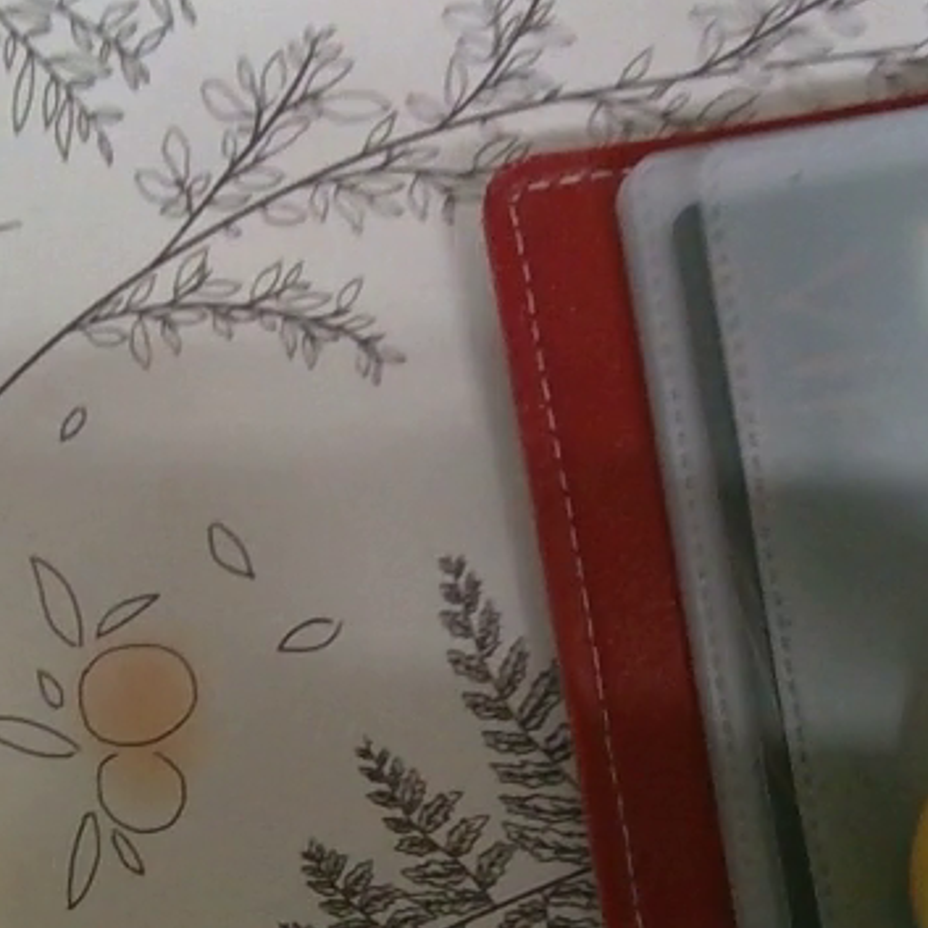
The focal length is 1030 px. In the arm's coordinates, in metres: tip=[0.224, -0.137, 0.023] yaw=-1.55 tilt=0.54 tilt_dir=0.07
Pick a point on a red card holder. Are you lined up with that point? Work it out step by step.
Red card holder: pixel (550, 206)
Where the gripper would land: (486, 802)
Gap right in the picture: about 0.008 m
Gap up in the picture: about 0.061 m
Picture right, in the arm's axes = (cos(yaw), sin(yaw)) = (cos(-1.55), sin(-1.55)) = (0.021, -1.000)
Picture up, in the arm's axes = (-sin(yaw), cos(yaw)) = (1.000, 0.021)
Move = gap right * picture right + gap up * picture up = 0.008 * (0.021, -1.000) + 0.061 * (1.000, 0.021) = (0.061, -0.007) m
Target = tip + move = (0.224, -0.137) + (0.061, -0.007) = (0.285, -0.144) m
Distance to move = sqrt(0.061^2 + (-0.007)^2) = 0.061 m
Lined up (within 0.02 m)? 0.061 >= 0.02, so no
